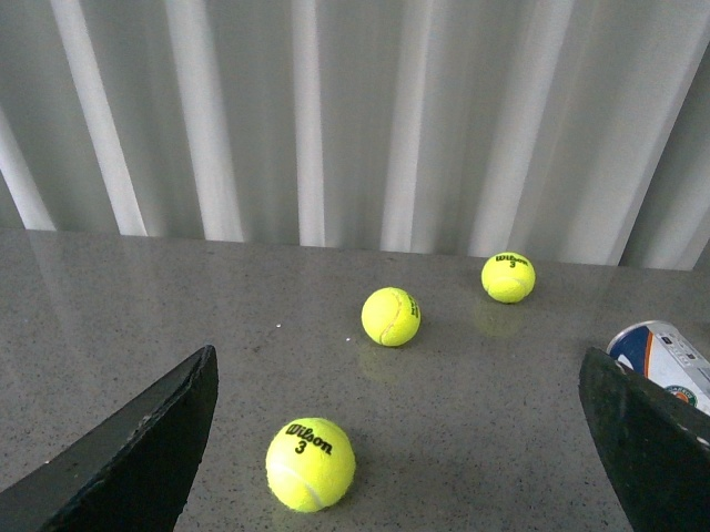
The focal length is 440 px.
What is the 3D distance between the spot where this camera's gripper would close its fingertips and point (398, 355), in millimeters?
413

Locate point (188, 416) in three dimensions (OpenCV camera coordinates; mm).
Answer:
(-32, 27, 84)

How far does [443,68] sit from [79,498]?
60.4 centimetres

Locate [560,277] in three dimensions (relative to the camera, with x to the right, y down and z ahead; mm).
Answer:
(319, 8, 682)

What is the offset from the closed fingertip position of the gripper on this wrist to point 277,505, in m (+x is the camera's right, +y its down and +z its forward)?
(-0.069, 0.163, 0.245)

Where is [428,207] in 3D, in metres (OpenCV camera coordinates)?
(0.113, -0.099, 0.678)

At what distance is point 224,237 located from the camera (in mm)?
716

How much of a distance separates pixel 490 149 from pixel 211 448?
1.720 ft

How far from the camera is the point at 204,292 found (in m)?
0.593

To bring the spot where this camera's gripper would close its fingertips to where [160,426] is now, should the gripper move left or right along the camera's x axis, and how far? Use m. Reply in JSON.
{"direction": "left", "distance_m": 0.042}

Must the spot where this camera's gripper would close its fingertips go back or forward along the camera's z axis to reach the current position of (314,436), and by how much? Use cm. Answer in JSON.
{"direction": "forward", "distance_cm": 23.1}

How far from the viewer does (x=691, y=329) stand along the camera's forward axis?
0.580 metres

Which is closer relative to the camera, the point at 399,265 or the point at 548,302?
the point at 548,302

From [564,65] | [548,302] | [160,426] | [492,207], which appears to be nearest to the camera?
[160,426]

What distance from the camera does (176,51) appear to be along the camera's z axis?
56.6 centimetres

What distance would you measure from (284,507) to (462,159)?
51.3 cm

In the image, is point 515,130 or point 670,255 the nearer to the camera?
point 515,130

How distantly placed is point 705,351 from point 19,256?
3.095 feet

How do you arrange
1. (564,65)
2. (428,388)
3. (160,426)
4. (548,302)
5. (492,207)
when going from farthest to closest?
(492,207) → (548,302) → (564,65) → (428,388) → (160,426)

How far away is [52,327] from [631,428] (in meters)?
0.596

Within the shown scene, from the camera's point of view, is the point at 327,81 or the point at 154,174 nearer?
the point at 327,81

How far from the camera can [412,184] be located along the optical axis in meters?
0.651

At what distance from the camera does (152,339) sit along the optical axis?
50.7cm

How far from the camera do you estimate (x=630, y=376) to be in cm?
8.7

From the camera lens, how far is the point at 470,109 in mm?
611

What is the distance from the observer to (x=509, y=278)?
0.574 metres

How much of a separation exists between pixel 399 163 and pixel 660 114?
35.2cm
